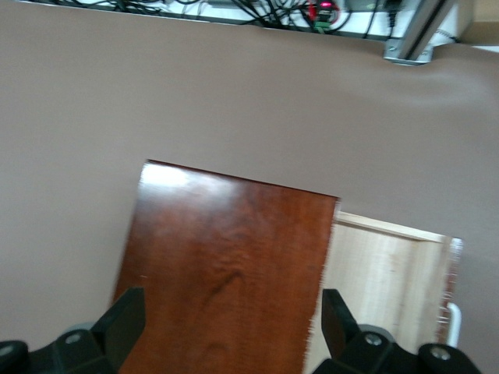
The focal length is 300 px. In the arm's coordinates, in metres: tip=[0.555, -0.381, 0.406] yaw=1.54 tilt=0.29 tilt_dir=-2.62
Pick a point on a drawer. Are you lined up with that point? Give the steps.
Drawer: pixel (382, 269)
Spot straight below the gripper: (270, 268)
Offset right in the picture ≈ 0.147 m
Offset up in the picture ≈ -0.009 m
Picture right, in the arm's axes = (cos(yaw), sin(yaw)) = (cos(1.54), sin(1.54)) = (0.031, 1.000)
Picture up, in the arm's axes = (-sin(yaw), cos(yaw)) = (-1.000, 0.031)
Move = offset right · picture right + offset up · picture up = 0.147 · (0.031, 1.000) + (-0.009) · (-1.000, 0.031) = (0.014, 0.147) m
New position = tip + move = (0.555, -0.381) + (0.014, 0.147) = (0.569, -0.234) m
Distance to move = √(0.014² + 0.147²) = 0.148 m
Lined up (within 0.02 m)? 0.148 ≥ 0.02, so no
